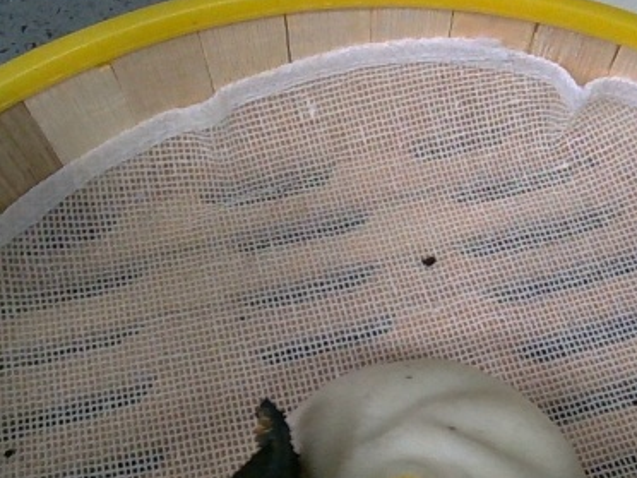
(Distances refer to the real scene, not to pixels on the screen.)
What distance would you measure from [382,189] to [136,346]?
2.41 inches

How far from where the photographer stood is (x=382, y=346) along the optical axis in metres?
0.134

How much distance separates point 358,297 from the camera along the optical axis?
0.461 ft

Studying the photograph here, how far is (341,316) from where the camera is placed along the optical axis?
0.454ft

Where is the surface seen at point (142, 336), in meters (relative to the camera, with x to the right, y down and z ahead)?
(-0.034, 0.019, 0.138)

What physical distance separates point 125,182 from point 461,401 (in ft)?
0.281

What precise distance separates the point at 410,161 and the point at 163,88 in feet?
0.175

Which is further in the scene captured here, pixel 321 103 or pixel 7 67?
pixel 321 103

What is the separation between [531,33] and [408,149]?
36mm

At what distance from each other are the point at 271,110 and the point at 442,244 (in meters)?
0.047

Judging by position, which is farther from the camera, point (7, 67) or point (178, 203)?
point (178, 203)

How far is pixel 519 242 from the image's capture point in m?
0.146

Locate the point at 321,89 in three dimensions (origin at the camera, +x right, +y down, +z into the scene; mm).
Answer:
(1, -32, 154)

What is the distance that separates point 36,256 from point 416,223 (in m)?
0.077

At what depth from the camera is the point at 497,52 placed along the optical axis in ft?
0.485

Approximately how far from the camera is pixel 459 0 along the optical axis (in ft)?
0.463

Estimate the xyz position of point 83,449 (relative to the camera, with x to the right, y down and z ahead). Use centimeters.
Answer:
(-4.2, 3.8, 12.6)

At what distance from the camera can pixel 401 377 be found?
10.8 cm

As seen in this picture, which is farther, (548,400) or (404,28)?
(404,28)

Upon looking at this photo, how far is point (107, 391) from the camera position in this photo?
0.132 m

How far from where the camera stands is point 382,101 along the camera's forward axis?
0.508 ft
